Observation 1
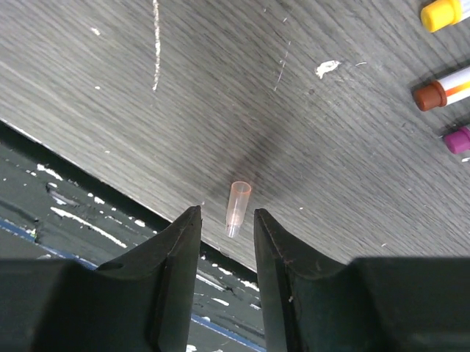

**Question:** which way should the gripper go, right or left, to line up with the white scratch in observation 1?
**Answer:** right

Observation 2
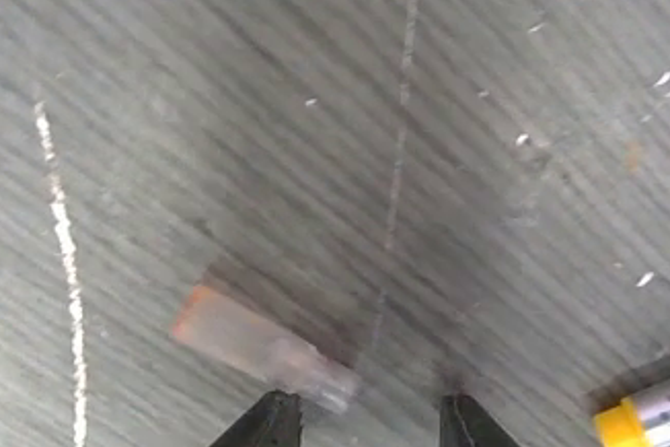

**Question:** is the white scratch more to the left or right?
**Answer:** left

